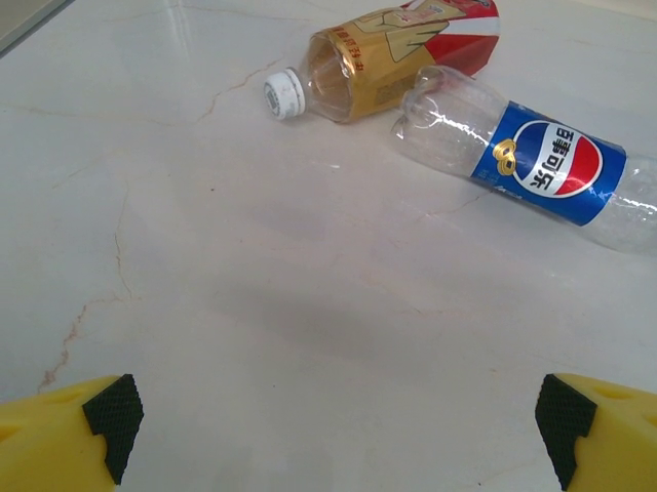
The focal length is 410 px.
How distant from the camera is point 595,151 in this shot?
239mm

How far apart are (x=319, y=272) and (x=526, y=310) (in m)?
0.127

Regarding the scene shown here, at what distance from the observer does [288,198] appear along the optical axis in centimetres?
27.4

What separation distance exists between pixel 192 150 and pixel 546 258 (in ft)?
0.835

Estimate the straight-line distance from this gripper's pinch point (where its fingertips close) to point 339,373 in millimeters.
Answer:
129

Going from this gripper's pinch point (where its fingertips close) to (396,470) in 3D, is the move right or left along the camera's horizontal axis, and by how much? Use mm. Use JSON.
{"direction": "right", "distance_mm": 32}

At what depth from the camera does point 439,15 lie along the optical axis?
28.1 cm

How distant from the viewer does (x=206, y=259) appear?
247mm

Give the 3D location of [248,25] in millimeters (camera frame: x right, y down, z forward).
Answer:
(-74, -204, 371)

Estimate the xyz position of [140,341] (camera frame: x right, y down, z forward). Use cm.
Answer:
(-10.3, 5.3, 22.0)

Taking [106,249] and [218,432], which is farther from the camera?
[106,249]

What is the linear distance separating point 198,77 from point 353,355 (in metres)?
0.256

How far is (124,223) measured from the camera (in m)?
0.256

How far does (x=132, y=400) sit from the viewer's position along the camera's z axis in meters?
0.093

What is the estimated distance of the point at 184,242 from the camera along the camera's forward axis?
252 mm

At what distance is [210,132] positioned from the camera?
300 mm

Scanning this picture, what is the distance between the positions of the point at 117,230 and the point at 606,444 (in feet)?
0.862

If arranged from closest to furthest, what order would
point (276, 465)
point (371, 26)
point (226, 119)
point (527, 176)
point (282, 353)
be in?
1. point (276, 465)
2. point (282, 353)
3. point (527, 176)
4. point (371, 26)
5. point (226, 119)

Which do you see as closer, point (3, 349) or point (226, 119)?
point (3, 349)

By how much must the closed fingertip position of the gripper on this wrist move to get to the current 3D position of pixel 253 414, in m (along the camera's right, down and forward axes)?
(-0.040, 0.052, 0.111)

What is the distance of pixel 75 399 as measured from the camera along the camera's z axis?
0.078m

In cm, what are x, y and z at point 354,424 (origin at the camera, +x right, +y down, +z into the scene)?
(1.3, 9.2, 20.5)

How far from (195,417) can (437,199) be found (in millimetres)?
202

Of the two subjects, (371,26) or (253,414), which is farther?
(371,26)

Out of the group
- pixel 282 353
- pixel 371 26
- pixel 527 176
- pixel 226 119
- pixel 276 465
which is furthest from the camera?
pixel 226 119

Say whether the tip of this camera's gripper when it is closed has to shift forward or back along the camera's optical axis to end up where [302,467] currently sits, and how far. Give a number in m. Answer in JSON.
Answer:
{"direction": "forward", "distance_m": 0.101}

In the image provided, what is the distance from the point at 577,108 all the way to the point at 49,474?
1.334 ft
